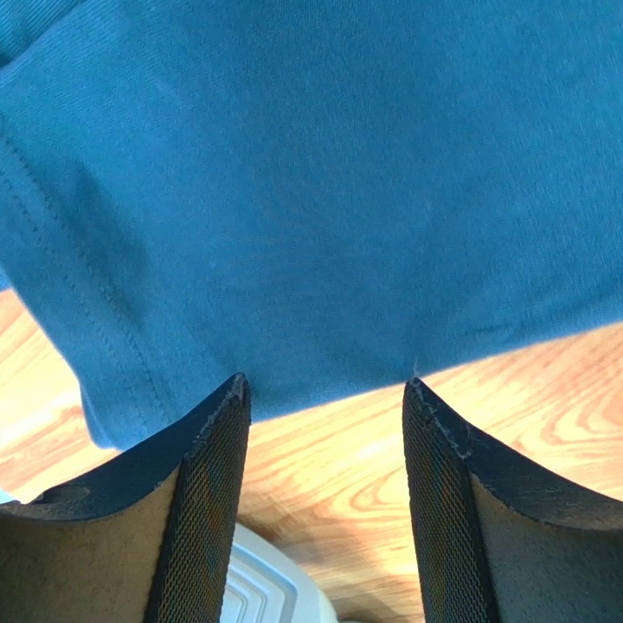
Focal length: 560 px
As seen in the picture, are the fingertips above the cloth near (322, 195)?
no
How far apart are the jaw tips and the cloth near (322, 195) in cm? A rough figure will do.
5
